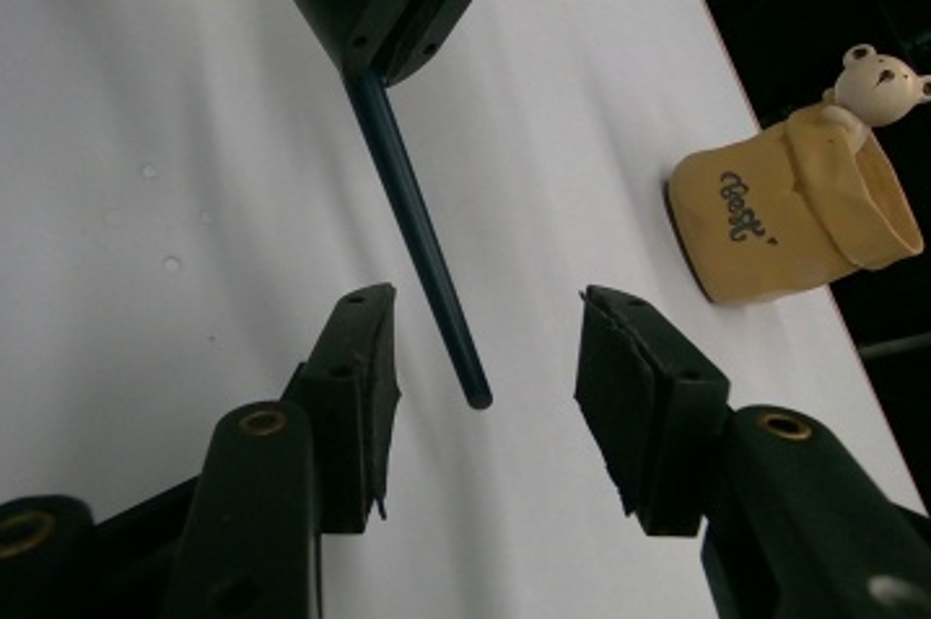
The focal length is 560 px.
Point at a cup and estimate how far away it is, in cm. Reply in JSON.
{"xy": [792, 216], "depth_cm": 23.2}
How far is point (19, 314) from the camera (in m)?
0.098
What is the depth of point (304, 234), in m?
0.140
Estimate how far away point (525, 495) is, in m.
0.157
